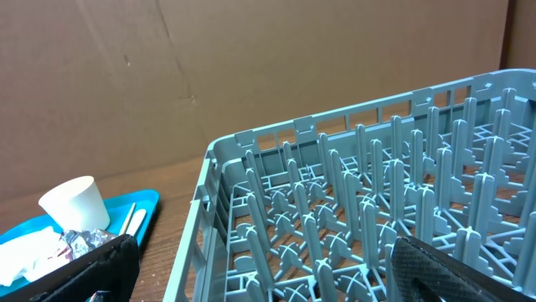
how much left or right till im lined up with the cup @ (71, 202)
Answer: 281 mm to the left
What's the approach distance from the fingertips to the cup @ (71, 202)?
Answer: ~247 mm
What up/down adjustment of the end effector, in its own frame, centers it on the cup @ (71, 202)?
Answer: 159 mm down
